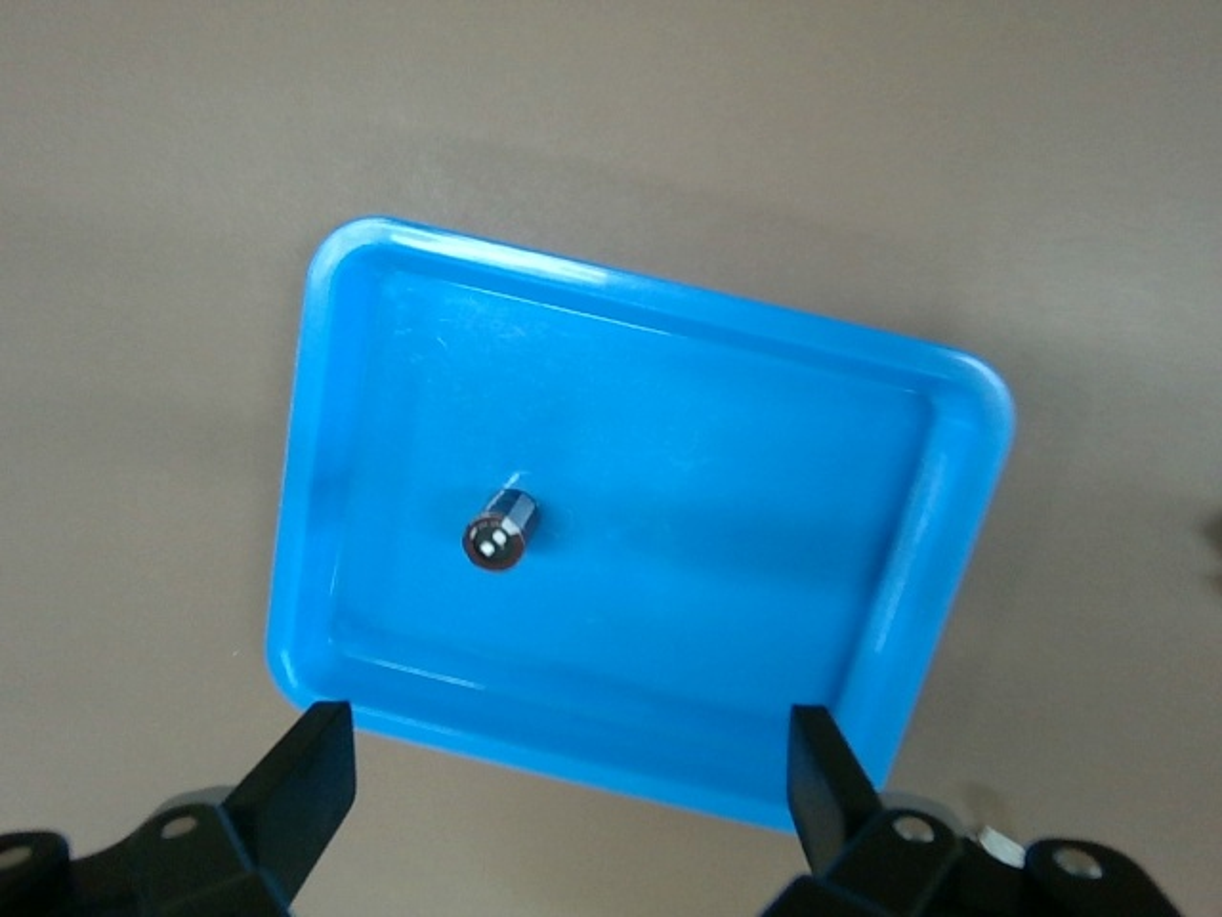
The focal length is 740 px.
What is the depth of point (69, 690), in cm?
43.5
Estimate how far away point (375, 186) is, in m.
0.358
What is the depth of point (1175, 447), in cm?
36.5
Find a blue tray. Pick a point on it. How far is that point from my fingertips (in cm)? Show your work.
Where the fingertips would meet: pixel (570, 746), depth ≈ 16.4 cm
Blue tray: pixel (724, 497), depth ≈ 38.3 cm
Ahead = object depth - fingertip depth = 38.3 - 16.4 = 21.9 cm
Right of the fingertips ≈ 6.6 cm
Down from the fingertips ≈ -4.6 cm
Total distance = sqrt(ahead^2 + right^2 + down^2) = sqrt(21.9^2 + 6.6^2 + (-4.6)^2) = 23.3 cm
